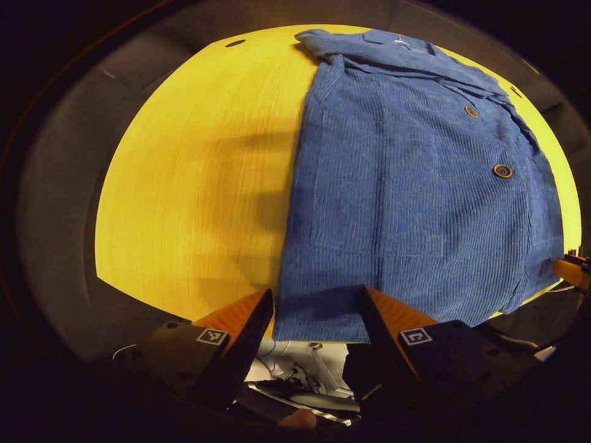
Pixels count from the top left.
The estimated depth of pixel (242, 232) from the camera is 160mm.
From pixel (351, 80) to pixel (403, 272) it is 234mm.
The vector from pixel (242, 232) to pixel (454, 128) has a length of 237mm.
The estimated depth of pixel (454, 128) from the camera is 129mm.
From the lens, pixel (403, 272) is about 129mm away.
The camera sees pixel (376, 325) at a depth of 94mm.
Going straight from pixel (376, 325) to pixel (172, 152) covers 271mm.
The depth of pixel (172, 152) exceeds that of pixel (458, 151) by 57mm.
